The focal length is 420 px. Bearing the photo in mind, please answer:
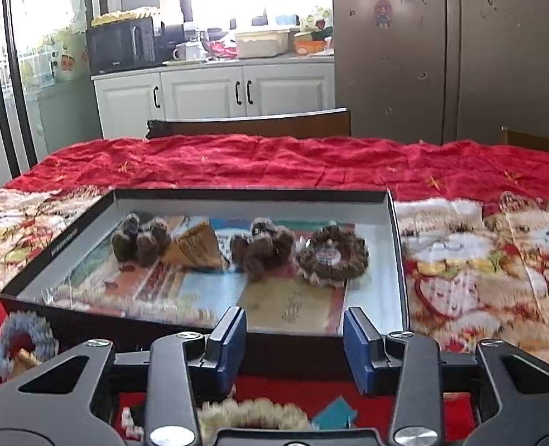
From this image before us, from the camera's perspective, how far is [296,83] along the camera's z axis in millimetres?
1802

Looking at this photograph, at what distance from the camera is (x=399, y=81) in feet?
4.412

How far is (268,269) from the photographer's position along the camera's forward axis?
36.2 cm

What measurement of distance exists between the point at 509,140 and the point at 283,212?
487 mm

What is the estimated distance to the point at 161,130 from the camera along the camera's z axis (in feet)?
2.978

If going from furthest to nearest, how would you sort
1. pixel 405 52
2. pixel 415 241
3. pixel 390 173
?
1. pixel 405 52
2. pixel 390 173
3. pixel 415 241

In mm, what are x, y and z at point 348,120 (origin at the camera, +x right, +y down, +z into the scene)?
(148, -207, 814)

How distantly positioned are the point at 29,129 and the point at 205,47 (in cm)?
99.7

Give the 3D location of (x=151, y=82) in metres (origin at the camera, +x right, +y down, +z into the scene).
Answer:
(-0.635, -0.711, 1.982)

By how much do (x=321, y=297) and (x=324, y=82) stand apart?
1.605 metres

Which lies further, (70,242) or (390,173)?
(390,173)

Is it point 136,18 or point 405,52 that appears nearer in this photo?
point 405,52

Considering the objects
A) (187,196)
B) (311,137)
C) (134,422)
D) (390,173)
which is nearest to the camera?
(134,422)

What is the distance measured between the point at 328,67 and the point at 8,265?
1613mm

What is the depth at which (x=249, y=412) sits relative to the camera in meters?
0.211

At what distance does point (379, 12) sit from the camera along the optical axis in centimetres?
125.4

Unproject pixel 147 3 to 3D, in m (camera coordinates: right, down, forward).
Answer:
(-0.785, -1.318, 2.180)

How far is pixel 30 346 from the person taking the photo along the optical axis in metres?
0.283

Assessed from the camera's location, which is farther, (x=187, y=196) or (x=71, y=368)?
(x=187, y=196)

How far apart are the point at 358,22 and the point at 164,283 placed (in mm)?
1251

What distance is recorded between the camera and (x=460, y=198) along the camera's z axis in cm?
45.8

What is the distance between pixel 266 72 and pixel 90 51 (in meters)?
1.069

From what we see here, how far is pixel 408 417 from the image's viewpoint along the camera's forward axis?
0.199 feet
